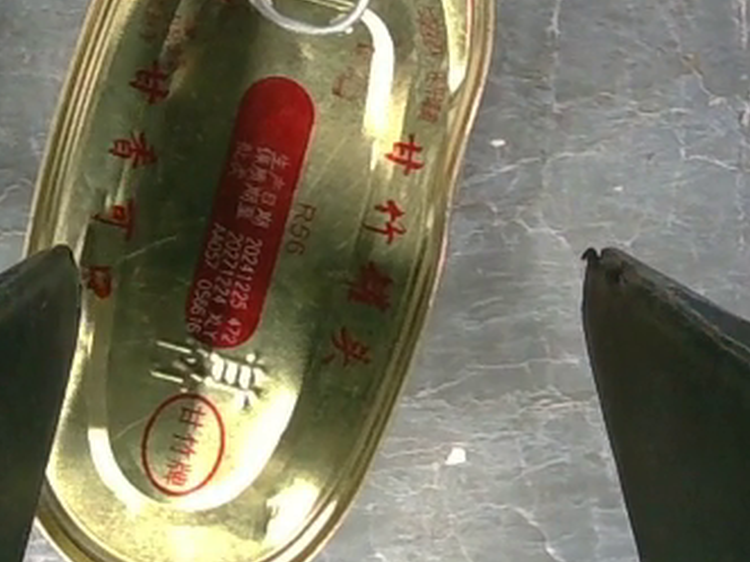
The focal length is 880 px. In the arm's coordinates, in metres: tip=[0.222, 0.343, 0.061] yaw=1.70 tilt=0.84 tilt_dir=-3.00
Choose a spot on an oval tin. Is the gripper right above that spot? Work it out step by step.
Oval tin: at (245, 179)
Going straight down, the gripper lands at: (329, 271)
Offset right in the picture ≈ -0.015 m
Offset up in the picture ≈ 0.017 m
Picture right, in the arm's axes = (cos(yaw), sin(yaw)) = (cos(1.70), sin(1.70)) = (-0.129, 0.992)
Picture up, in the arm's axes = (-sin(yaw), cos(yaw)) = (-0.992, -0.129)
Move = offset right × picture right + offset up × picture up = -0.015 × (-0.129, 0.992) + 0.017 × (-0.992, -0.129) = (-0.015, -0.017) m
New position = tip + move = (0.222, 0.343) + (-0.015, -0.017) = (0.207, 0.326) m
Distance to move = √((-0.015)² + (-0.017)²) = 0.023 m
Lined up (within 0.02 m)? 0.023 ≥ 0.02, so no
